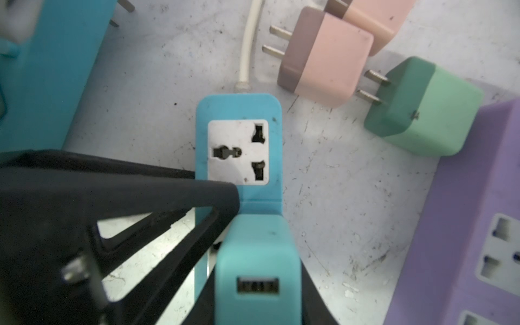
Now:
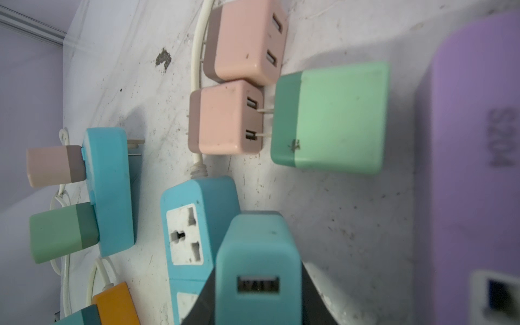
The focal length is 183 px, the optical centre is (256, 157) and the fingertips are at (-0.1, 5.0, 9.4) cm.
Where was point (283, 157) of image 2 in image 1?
[398, 120]
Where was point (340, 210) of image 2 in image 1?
[387, 175]
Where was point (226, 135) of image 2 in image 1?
[344, 76]
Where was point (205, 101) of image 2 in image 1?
[328, 29]
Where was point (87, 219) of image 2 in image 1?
out of view
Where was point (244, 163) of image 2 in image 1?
[311, 111]
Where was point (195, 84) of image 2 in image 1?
out of view
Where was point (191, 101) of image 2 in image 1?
[302, 16]
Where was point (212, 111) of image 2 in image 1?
[335, 44]
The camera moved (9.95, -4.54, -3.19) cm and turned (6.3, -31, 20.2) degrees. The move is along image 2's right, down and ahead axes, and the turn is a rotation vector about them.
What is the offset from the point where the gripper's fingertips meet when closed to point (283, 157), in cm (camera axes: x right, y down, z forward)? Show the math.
In image 1: (398, 120)
Lens distortion: small
Corrected for the turn = (398, 120) rotated by (-6.3, 31, -20.2) degrees = (639, -4)
Shift in x = 639 − 283 = 356 px
Pixels from centre = 639 − 256 = 383 px
Depth = (focal length × move right − pixels from centre × move ahead) / shift = (183 × 9.95 − 383 × (-3.19)) / 356 = (1820.85 − (-1221.77)) / 356 = 3042.62 / 356 = 8.5 cm
Right of the camera = (x − centre x) × depth / focal length = (283 − 256) × 8.5 / 183 = 1.3 cm
Down from the camera = (y − centre y) × depth / focal length = (157 − 157) × 8.5 / 183 = 0.0 cm
Offset = (right, down, depth) − fingertips = (1.3, 0.0, 8.5) − (-0.1, 5.0, 9.4) = (1.4, -5.0, -0.9) cm
Between the fingers? no
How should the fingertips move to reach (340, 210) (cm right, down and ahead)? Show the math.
In image 1: (387, 175)
Lens distortion: small
Corrected for the turn = (387, 175) rotated by (-6.3, 31, -20.2) degrees = (678, 99)
Shift in x = 678 − 340 = 338 px
Pixels from centre = 678 − 256 = 422 px
Depth = (focal length × move right − pixels from centre × move ahead) / shift = (183 × 9.95 − 422 × (-3.19)) / 338 = (1820.85 − (-1346.18)) / 338 = 3167.03 / 338 = 9.4 cm
Right of the camera = (x − centre x) × depth / focal length = (340 − 256) × 9.4 / 183 = 4.3 cm
Down from the camera = (y − centre y) × depth / focal length = (210 − 157) × 9.4 / 183 = 2.7 cm
Offset = (right, down, depth) − fingertips = (4.3, 2.7, 9.4) − (-0.1, 5.0, 9.4) = (4.4, -2.3, 0.0) cm
Between the fingers? no
